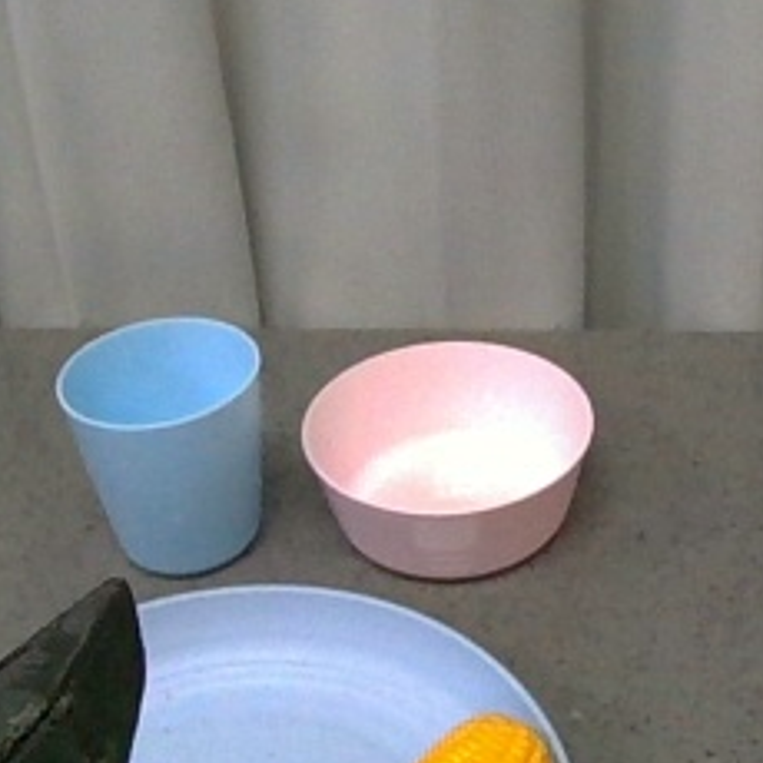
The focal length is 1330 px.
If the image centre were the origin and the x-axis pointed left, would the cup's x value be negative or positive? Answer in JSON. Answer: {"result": "positive"}
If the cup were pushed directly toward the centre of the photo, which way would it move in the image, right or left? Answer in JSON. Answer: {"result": "right"}
